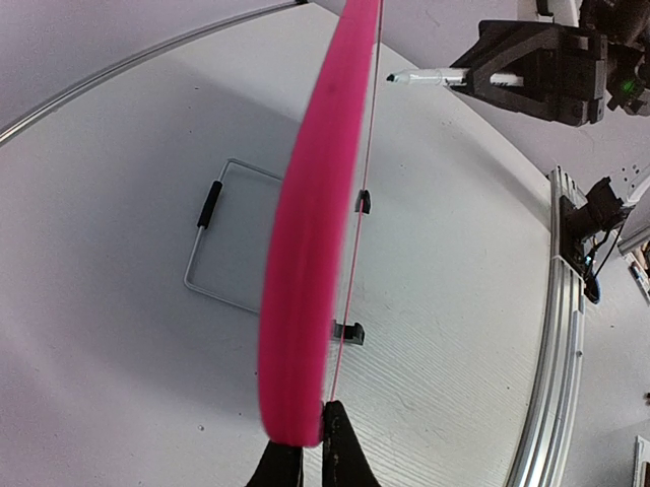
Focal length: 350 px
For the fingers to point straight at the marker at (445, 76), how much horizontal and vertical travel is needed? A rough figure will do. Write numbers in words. right by three inches, up by four inches
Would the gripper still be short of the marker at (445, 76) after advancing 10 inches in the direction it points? no
